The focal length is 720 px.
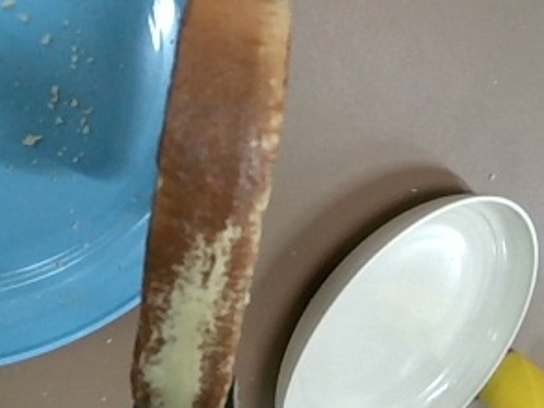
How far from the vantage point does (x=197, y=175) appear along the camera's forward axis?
0.357 ft

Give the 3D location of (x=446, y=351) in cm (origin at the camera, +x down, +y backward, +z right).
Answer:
(9.7, -49.5, 11.5)

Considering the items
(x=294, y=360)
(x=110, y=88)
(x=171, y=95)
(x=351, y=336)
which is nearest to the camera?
(x=171, y=95)

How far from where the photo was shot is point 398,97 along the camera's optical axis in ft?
1.159

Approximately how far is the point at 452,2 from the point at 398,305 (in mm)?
183

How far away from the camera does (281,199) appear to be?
13.39 inches

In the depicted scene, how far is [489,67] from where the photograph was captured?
385 mm

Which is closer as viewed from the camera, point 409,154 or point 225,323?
point 225,323

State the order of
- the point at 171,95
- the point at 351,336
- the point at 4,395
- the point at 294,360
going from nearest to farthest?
the point at 171,95 < the point at 4,395 < the point at 294,360 < the point at 351,336

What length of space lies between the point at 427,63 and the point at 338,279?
0.116 metres

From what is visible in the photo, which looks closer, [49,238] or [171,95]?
[171,95]

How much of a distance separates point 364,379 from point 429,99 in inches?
7.30

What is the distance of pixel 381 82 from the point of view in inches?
13.42

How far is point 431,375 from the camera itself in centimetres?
49.7

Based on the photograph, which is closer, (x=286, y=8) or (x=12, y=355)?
(x=286, y=8)

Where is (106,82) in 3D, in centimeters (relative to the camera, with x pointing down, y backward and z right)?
(-4.3, -24.6, -5.8)

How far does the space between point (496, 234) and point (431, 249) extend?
46 mm

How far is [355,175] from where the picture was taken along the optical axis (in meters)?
0.363

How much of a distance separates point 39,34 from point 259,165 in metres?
0.144

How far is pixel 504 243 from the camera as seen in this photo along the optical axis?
1.480 ft

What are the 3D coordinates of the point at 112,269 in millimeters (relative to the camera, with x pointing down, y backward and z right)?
(25, -277, -62)

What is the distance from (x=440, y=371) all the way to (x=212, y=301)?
16.22 inches

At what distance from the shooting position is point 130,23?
0.240m
